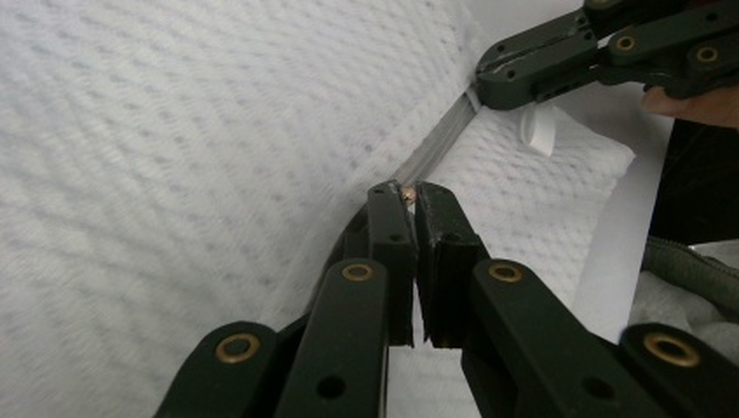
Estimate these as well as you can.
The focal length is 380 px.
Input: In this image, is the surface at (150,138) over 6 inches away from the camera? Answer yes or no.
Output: no
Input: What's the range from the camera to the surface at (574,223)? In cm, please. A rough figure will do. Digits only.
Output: 16
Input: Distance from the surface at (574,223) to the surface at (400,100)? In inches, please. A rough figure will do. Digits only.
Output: 4
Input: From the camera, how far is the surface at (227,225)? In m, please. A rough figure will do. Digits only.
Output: 0.10
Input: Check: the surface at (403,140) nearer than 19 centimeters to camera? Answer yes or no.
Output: yes
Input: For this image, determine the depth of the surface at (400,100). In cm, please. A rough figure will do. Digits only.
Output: 14
